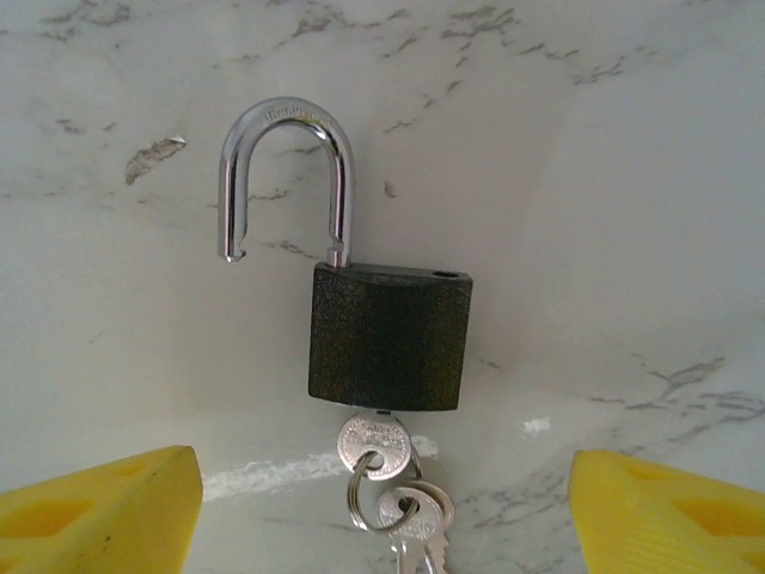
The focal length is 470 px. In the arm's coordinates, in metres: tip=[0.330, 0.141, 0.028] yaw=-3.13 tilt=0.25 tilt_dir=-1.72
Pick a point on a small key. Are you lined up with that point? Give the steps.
Small key: pixel (378, 433)
Going straight down, the gripper lands at: (383, 438)
Offset right in the picture ≈ -0.001 m
Offset up in the picture ≈ 0.000 m
Picture right, in the arm's axes = (cos(yaw), sin(yaw)) = (cos(-3.13), sin(-3.13)) = (-1.000, -0.012)
Picture up, in the arm's axes = (-sin(yaw), cos(yaw)) = (0.012, -1.000)
Move = offset right × picture right + offset up × picture up = -0.001 × (-1.000, -0.012) + 0.000 × (0.012, -1.000) = (0.001, 0.000) m
Target = tip + move = (0.330, 0.141) + (0.001, 0.000) = (0.331, 0.141) m
Distance to move = √(0.001² + 0.000²) = 0.001 m
Lined up (within 0.02 m)? 0.001 < 0.02, so yes
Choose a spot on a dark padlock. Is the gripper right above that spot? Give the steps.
Dark padlock: pixel (389, 325)
Going straight down, the gripper lands at: (383, 438)
Offset right in the picture ≈ 0.001 m
Offset up in the picture ≈ 0.028 m
Picture right, in the arm's axes = (cos(yaw), sin(yaw)) = (cos(-3.13), sin(-3.13)) = (-1.000, -0.012)
Picture up, in the arm's axes = (-sin(yaw), cos(yaw)) = (0.012, -1.000)
Move = offset right × picture right + offset up × picture up = 0.001 × (-1.000, -0.012) + 0.028 × (0.012, -1.000) = (-0.001, -0.028) m
Target = tip + move = (0.330, 0.141) + (-0.001, -0.028) = (0.329, 0.113) m
Distance to move = √((-0.001)² + (-0.028)²) = 0.028 m
Lined up (within 0.02 m)? 0.028 ≥ 0.02, so no
